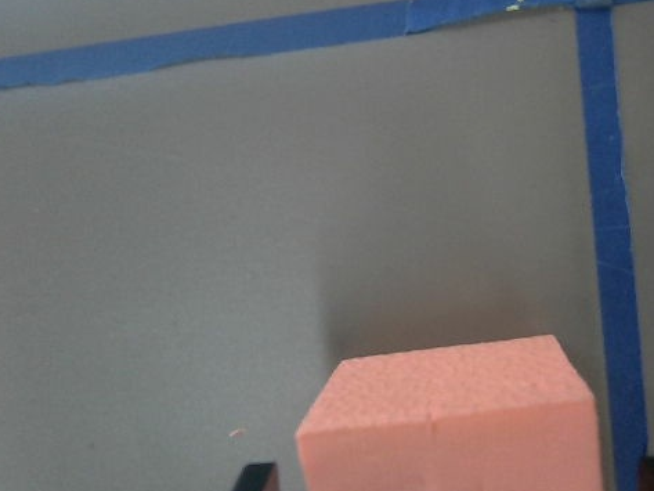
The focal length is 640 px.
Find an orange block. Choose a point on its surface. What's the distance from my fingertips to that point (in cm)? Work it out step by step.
Where the fingertips would meet: pixel (454, 479), depth ≈ 16.0 cm
Orange block: pixel (451, 459), depth ≈ 12.0 cm
Forward = object depth - fingertip depth = 12.0 - 16.0 = -4.0 cm
Right of the fingertips ≈ -0.4 cm
Down from the fingertips ≈ -1.8 cm
Distance = √(forward² + right² + down²) = √((-4.0)² + (-0.4)² + (-1.8)²) = 4.4 cm
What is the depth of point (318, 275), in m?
0.183
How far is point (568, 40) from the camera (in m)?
0.173
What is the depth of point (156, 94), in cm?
18.2
